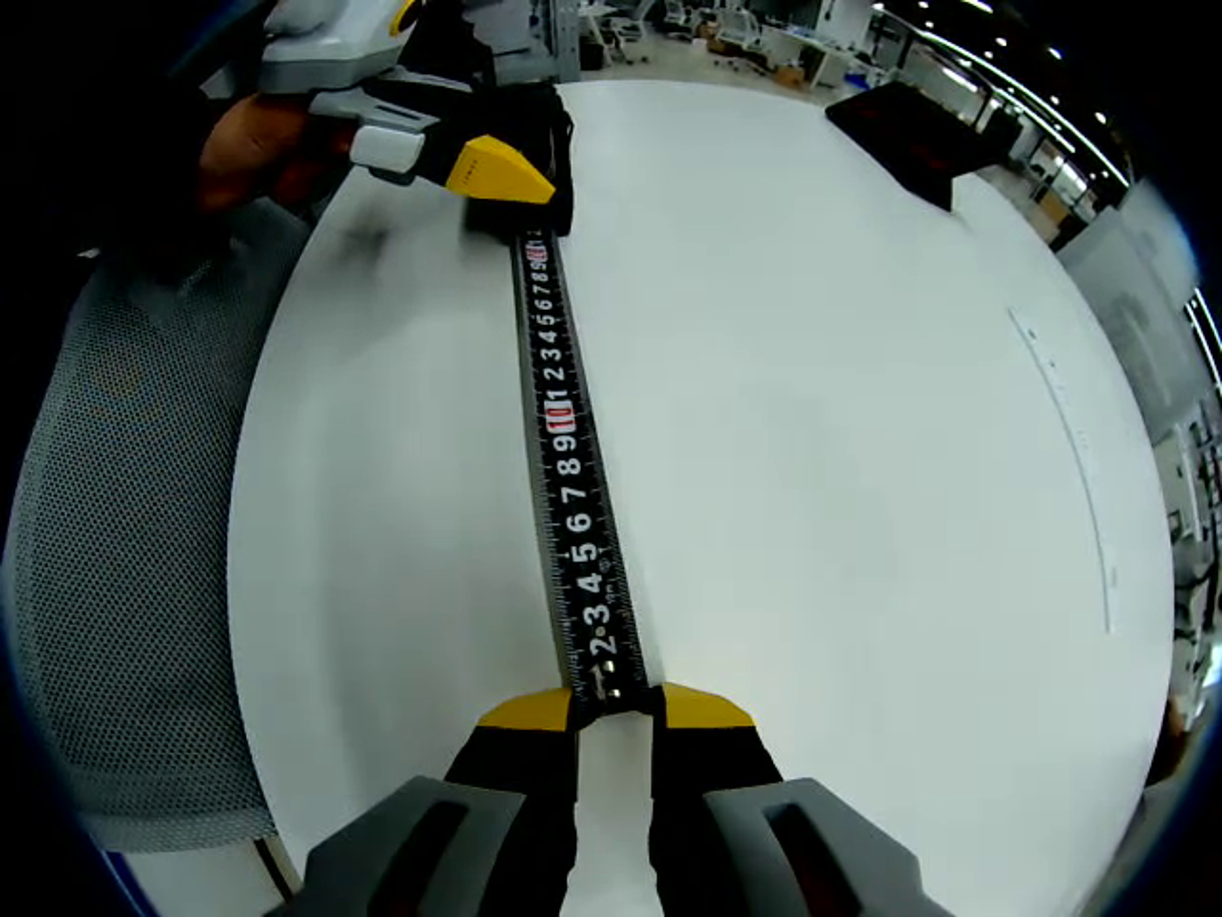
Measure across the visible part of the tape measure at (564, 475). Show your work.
Real size ≈ 2.2 cm
Edges: (534, 481), (601, 468)
Apparent size = √((601 − 534)² + (481 − 468)²) = 68 px
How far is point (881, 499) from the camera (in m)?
0.145
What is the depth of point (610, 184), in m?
0.213
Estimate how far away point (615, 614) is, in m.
0.112
